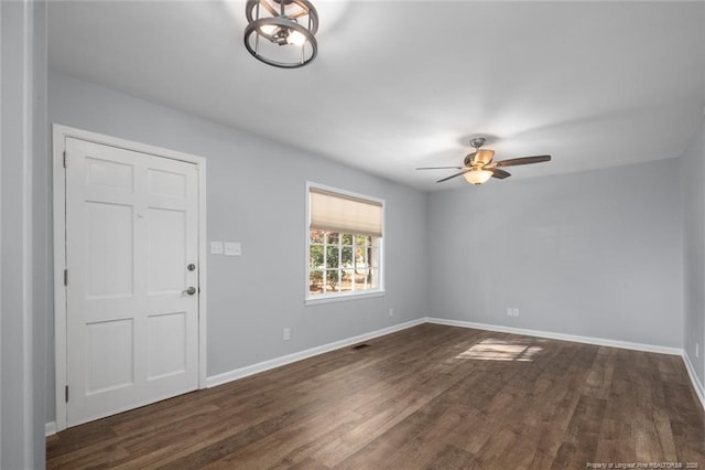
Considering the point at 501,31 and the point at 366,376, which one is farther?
the point at 366,376

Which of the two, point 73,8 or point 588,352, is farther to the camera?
point 588,352

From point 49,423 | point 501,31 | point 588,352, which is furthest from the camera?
point 588,352

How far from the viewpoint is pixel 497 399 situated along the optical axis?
122 inches

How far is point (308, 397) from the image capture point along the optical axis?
3.13m

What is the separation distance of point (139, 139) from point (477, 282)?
5.42 meters

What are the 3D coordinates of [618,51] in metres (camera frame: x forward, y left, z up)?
(2.23, -1.69, 1.16)

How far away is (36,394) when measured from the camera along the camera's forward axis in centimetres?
60

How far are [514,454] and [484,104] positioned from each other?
264 centimetres

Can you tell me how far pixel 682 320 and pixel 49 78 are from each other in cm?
710

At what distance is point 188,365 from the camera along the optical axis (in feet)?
10.6

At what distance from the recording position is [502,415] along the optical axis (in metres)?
2.80

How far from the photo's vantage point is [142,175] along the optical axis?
2992mm

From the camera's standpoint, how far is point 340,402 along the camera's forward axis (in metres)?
3.04

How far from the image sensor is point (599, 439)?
245cm

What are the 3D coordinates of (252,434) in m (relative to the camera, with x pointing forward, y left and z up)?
(2.50, 0.71, -1.41)

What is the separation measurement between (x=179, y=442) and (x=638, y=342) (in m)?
5.59

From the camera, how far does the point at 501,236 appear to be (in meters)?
5.99

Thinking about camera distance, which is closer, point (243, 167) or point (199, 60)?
point (199, 60)

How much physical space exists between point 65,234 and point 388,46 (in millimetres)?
2651

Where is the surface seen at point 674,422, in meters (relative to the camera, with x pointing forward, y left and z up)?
(2.72, -2.49, -1.44)

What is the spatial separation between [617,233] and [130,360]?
6.04 meters

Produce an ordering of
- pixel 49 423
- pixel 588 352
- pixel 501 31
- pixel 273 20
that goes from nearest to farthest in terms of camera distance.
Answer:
pixel 273 20
pixel 501 31
pixel 49 423
pixel 588 352
